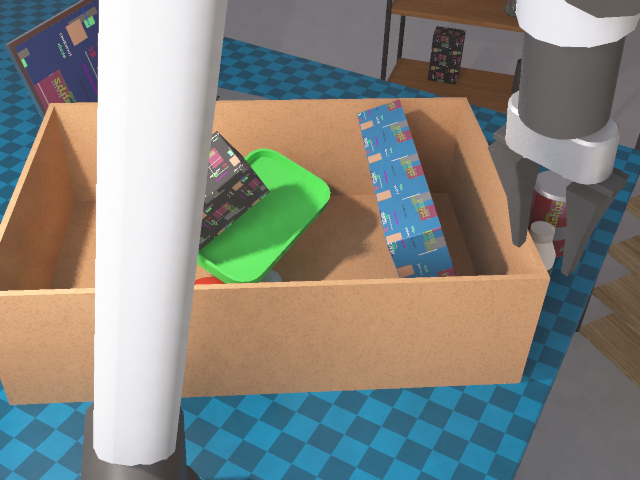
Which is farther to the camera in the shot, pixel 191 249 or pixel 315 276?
pixel 315 276

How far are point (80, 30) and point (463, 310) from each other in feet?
2.733

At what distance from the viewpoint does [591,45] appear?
43.5 cm

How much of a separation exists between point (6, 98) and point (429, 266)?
0.948 meters

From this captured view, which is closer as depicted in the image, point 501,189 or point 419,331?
point 419,331

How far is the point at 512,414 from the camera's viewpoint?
0.880 metres

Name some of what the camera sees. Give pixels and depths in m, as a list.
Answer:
- box (403, 195): 0.909 m

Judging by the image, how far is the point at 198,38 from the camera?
421mm

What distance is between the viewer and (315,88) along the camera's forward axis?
4.884ft

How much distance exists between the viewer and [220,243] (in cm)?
97.2

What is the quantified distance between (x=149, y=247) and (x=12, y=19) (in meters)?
1.430

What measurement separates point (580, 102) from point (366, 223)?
687mm

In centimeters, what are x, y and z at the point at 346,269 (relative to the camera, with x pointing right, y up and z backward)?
(3.7, -4.1, -106.7)

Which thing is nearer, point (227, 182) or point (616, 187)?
point (616, 187)

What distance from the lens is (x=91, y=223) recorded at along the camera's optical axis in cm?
113.3

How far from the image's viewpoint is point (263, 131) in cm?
112.2

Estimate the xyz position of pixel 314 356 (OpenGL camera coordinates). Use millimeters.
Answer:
(-6, -132, -860)

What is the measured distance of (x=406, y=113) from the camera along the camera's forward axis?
112.1 centimetres
